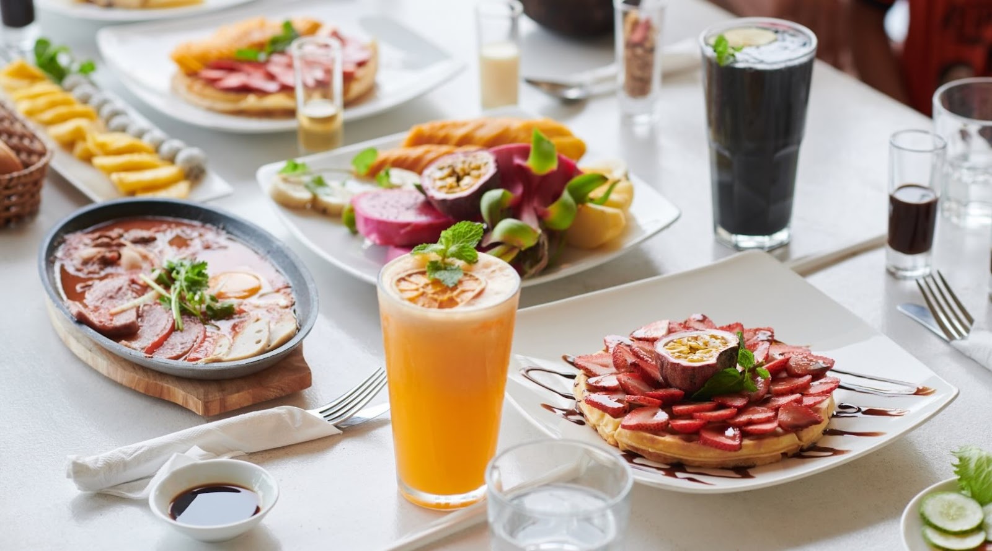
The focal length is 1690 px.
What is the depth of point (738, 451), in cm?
92.7
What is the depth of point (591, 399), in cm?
96.3
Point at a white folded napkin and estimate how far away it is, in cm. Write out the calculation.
Pixel: (194, 447)
Edges: (67, 476), (333, 425)
Span in pixels = sqrt((333 - 67)^2 + (476 - 425)^2) = 271 px
Actual span ≈ 15.6 cm
Distance from the camera = focal length * actual span / span in pixels = 1690 * 15.6 / 271 = 97.3 cm
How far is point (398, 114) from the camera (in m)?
1.48
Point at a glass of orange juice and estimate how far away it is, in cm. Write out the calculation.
Pixel: (446, 374)
Edges: (441, 509), (465, 264)
Span in pixels = sqrt((465 - 441)^2 + (509 - 264)^2) = 246 px
Actual span ≈ 13.2 cm
Distance from the camera = focal length * actual span / span in pixels = 1690 * 13.2 / 246 = 90.7 cm
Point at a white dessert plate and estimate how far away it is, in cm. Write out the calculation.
Pixel: (729, 304)
Edges: (515, 343), (955, 390)
Span in pixels = sqrt((955 - 515)^2 + (390 - 343)^2) = 443 px
Actual span ≈ 27.7 cm
Distance from the camera = focal length * actual span / span in pixels = 1690 * 27.7 / 443 = 105.7 cm
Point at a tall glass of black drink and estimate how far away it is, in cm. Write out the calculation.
Pixel: (755, 124)
Edges: (751, 246), (759, 19)
Span in pixels = sqrt((759 - 751)^2 + (246 - 19)^2) = 227 px
Actual span ≈ 16.0 cm
Distance from the camera = focal length * actual span / span in pixels = 1690 * 16.0 / 227 = 119.1 cm
